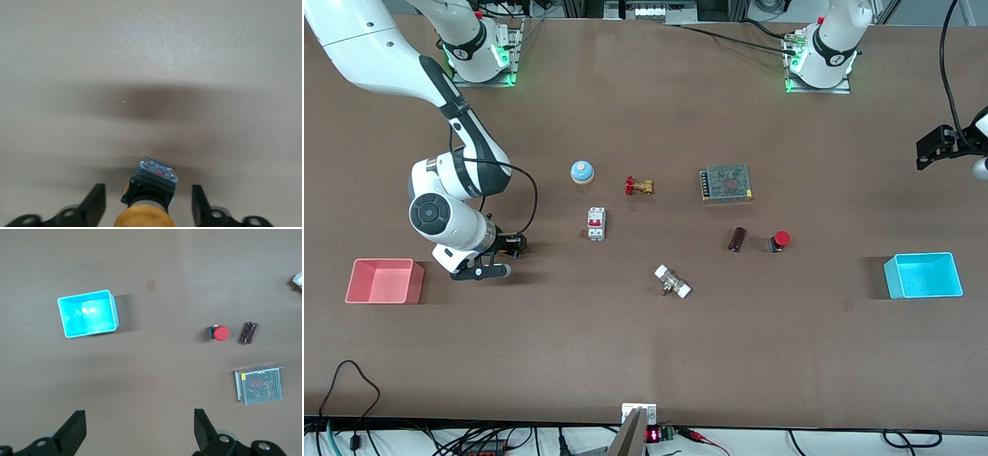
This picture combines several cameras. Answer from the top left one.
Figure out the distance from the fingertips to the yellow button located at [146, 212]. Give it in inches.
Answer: 2
